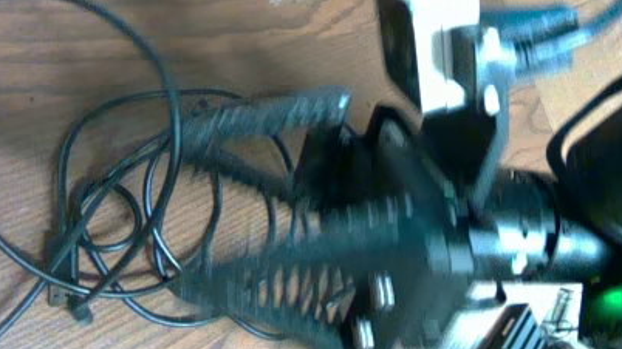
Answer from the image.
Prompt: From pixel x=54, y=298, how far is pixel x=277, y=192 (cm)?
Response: 14.6 cm

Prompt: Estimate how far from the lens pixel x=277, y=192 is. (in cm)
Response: 24.3 cm

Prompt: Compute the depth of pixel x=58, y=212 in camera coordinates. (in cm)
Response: 30.1 cm

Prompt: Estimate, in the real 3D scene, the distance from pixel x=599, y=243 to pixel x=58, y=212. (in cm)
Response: 28.7 cm

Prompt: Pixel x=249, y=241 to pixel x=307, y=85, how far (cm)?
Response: 16.4 cm

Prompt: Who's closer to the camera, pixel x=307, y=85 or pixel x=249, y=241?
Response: Pixel x=249, y=241

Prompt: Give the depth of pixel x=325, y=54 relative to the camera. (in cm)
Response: 49.9 cm

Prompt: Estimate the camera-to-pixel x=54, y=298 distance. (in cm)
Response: 28.6 cm

